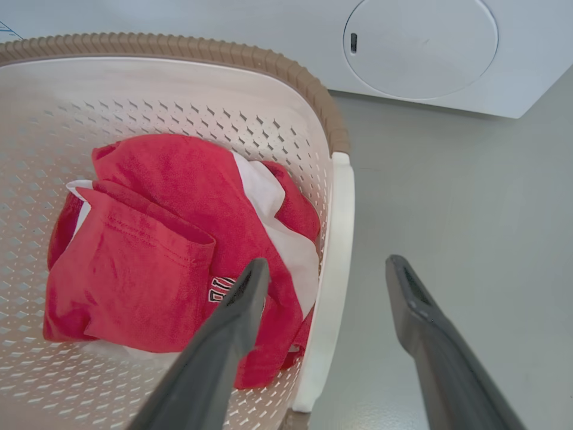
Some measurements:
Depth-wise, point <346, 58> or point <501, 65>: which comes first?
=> Point <501, 65> sits closer.
